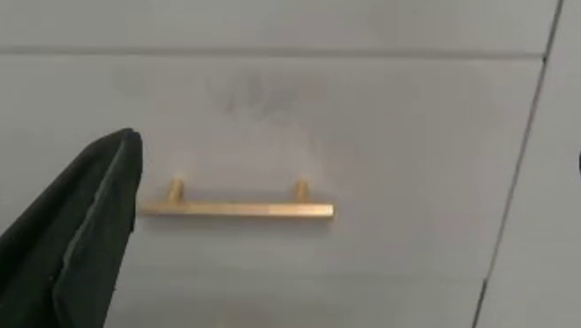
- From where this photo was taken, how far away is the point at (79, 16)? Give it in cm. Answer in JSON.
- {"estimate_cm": 33.9}
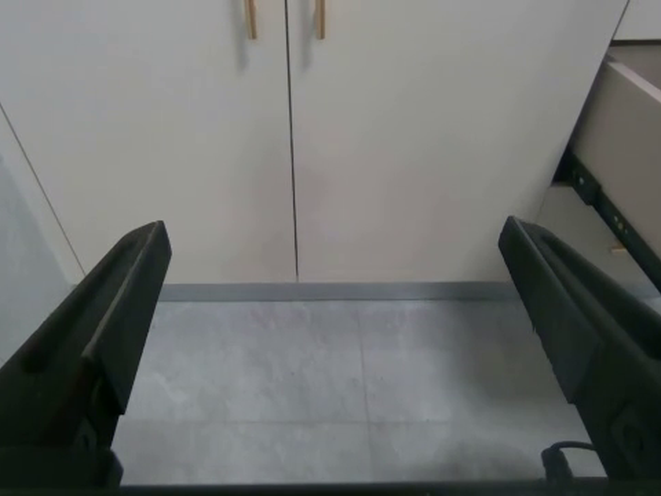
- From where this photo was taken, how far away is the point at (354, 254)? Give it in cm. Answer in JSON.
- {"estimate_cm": 84.3}
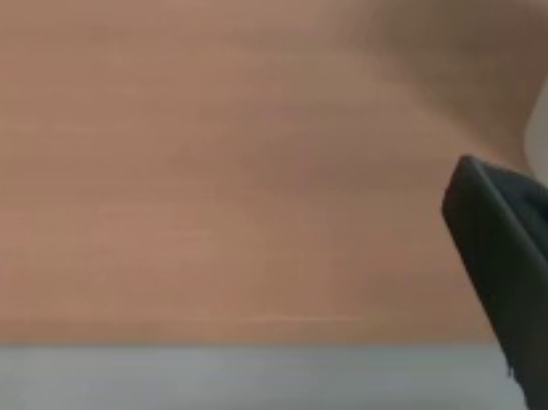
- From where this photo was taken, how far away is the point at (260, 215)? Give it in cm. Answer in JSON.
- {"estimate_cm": 47.7}
